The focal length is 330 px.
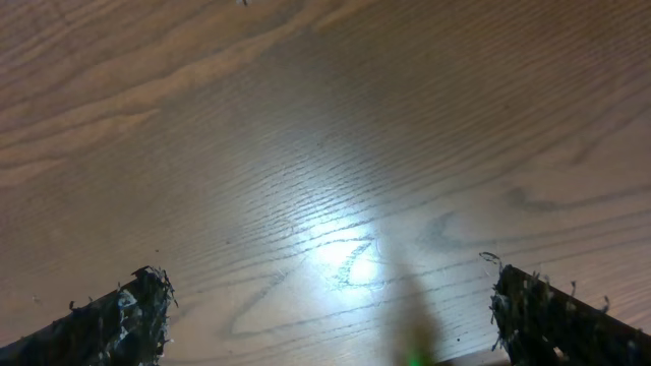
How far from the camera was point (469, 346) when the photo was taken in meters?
0.337

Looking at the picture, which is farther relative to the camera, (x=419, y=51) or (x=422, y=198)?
(x=422, y=198)

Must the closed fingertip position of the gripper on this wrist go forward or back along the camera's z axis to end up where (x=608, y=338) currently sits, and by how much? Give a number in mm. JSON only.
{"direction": "back", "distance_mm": 37}

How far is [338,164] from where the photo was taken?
10.89 inches

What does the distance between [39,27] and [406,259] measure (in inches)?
13.97

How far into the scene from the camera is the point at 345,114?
0.860 feet

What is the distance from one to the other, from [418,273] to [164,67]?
11.11 inches

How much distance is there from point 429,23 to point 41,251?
1.340ft

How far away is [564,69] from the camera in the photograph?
24.2 centimetres

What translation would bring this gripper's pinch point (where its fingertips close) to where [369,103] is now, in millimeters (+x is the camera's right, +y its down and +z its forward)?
(37, -96, 163)

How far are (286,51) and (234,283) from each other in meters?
0.221

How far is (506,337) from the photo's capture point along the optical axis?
8.8 cm

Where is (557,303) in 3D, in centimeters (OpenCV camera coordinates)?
(5.0, 2.6, 7.0)

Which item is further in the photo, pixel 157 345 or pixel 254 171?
pixel 254 171

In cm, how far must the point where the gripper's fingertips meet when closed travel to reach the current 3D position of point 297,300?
24.9

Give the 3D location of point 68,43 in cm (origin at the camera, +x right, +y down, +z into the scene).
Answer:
(-19.7, -10.7, 25.3)

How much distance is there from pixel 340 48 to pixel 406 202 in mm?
138

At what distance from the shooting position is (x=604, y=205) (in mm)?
277

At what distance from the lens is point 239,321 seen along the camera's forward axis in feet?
1.119

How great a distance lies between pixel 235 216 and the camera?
29.9cm

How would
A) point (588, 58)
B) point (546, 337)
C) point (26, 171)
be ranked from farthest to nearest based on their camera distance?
point (26, 171)
point (588, 58)
point (546, 337)

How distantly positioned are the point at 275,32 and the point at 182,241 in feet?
0.671

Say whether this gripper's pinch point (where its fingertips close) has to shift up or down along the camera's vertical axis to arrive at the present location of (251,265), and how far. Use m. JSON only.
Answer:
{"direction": "down", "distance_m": 0.046}

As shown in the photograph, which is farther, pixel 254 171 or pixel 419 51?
pixel 254 171

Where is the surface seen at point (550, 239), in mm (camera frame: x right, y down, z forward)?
(203, 51, 290)

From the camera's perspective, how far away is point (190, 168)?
0.284m

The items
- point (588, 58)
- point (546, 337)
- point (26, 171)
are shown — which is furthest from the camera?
point (26, 171)
